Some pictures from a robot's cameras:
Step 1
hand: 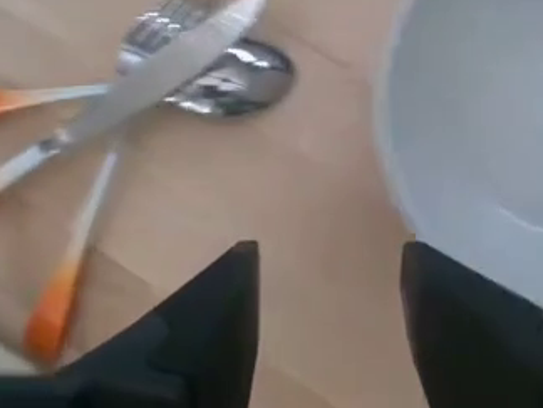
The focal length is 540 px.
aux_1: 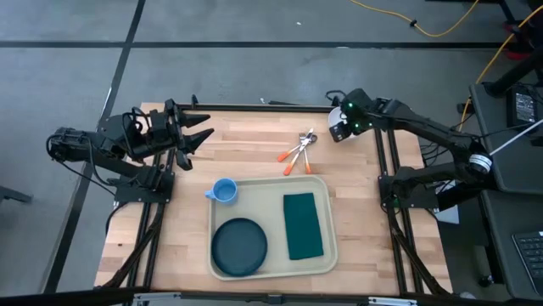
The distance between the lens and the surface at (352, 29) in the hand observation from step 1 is two hundred fifty-eight millimetres.
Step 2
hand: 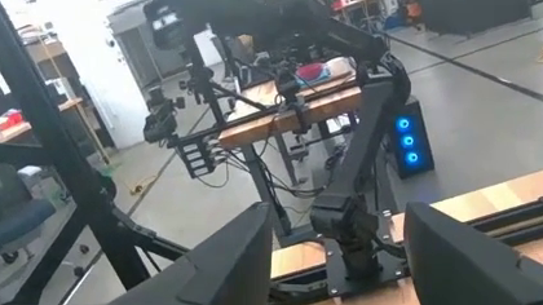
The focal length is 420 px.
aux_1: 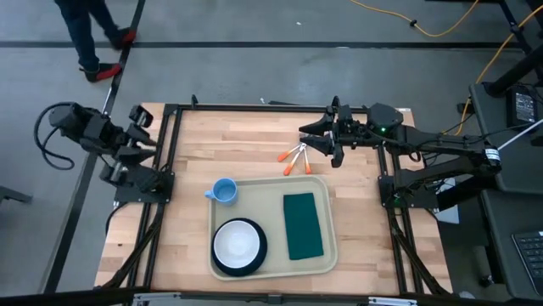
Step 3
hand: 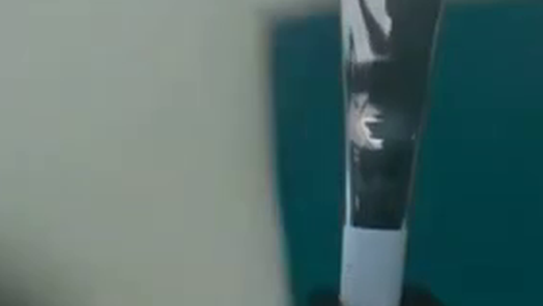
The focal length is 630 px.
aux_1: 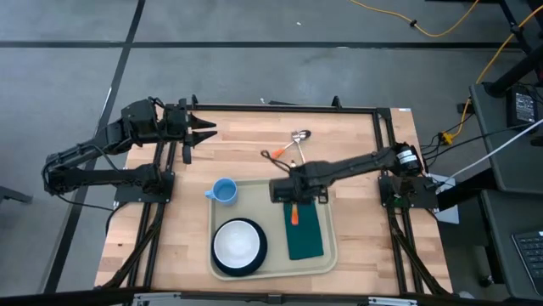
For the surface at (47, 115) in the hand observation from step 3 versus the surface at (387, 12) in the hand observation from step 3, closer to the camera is the surface at (387, 12) in the hand observation from step 3.
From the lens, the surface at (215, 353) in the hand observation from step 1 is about sixty-six millimetres away.
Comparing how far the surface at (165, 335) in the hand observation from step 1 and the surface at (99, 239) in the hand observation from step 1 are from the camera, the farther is the surface at (99, 239) in the hand observation from step 1.
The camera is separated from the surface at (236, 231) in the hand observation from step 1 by two hundred sixty-five millimetres.
